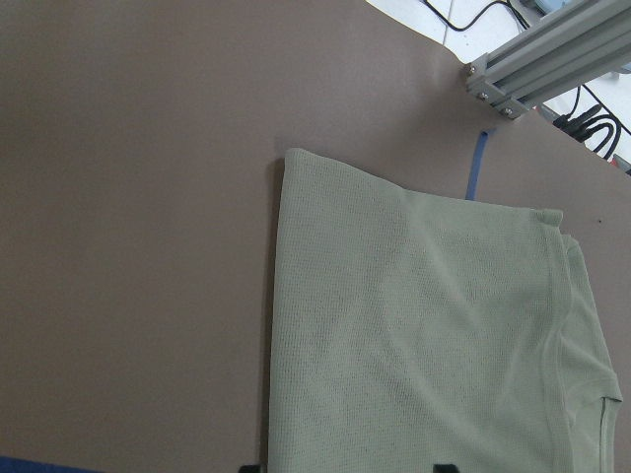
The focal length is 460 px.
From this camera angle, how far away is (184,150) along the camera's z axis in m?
0.309

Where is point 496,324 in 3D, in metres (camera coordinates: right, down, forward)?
(0.162, 0.077, 0.411)

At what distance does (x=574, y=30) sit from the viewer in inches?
13.40

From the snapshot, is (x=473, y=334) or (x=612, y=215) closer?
(x=473, y=334)

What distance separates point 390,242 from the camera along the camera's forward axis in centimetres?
37.2

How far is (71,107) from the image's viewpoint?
281 mm

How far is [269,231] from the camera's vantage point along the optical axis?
32.8 cm

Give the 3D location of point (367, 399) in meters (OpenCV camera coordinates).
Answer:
(0.038, 0.119, 0.340)

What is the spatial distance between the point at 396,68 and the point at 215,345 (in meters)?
0.281

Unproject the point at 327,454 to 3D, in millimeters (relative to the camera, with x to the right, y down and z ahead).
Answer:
(8, 150, 319)

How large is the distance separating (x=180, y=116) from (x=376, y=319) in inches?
8.08

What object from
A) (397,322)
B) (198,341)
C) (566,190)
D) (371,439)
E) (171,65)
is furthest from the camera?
(566,190)

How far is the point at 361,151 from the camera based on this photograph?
37.5 centimetres

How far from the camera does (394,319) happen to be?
362mm

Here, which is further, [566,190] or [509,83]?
[566,190]

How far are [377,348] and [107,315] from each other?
0.192 metres

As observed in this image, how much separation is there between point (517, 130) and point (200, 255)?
1.134 ft

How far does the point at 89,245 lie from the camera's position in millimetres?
274

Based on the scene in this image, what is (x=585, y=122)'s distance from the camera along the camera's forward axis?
23.62 inches

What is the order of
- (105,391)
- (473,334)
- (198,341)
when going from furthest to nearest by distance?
1. (473,334)
2. (198,341)
3. (105,391)

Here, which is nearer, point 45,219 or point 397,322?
point 45,219

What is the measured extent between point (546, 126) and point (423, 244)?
22.3 centimetres

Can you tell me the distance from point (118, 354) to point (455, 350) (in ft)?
0.854
